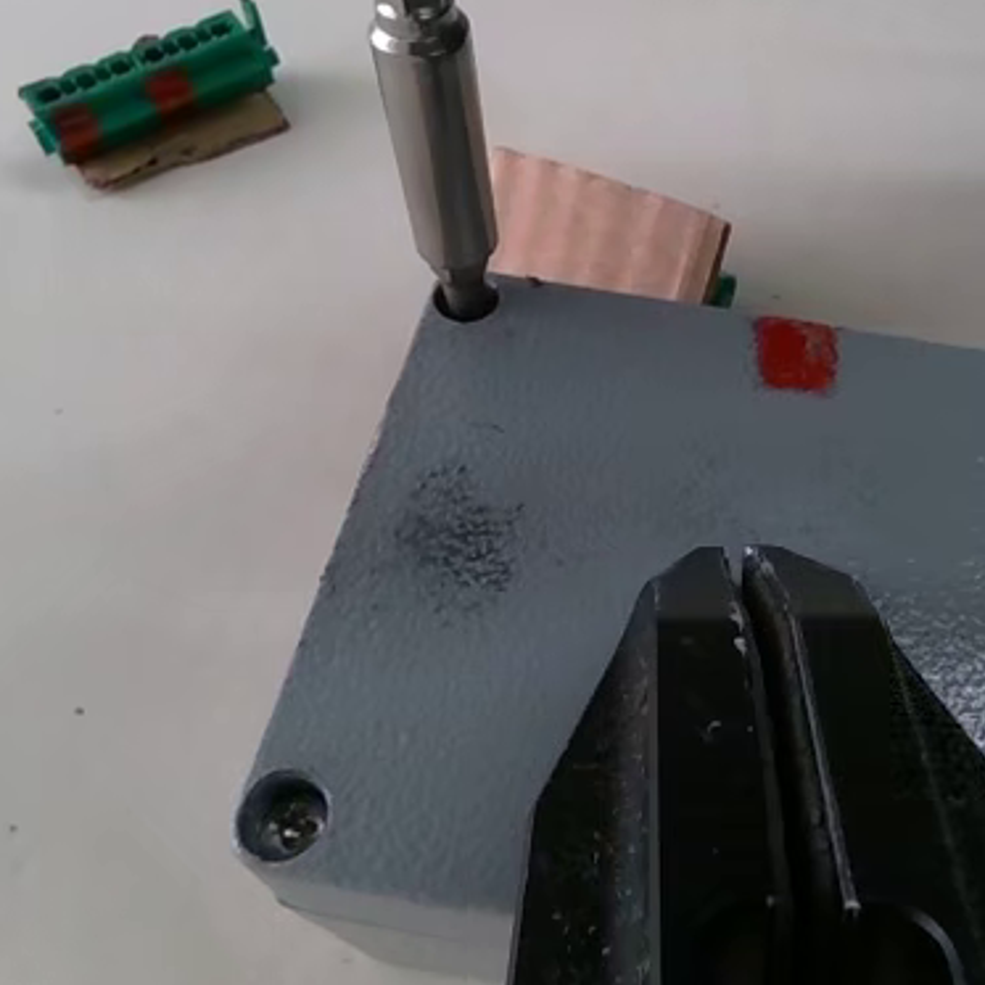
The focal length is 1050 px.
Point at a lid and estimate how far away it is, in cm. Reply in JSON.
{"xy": [690, 532], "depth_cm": 10.6}
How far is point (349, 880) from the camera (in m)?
0.092
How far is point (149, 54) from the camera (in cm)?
20.7
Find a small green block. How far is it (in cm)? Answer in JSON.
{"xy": [151, 88], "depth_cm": 20.4}
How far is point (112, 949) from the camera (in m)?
0.139
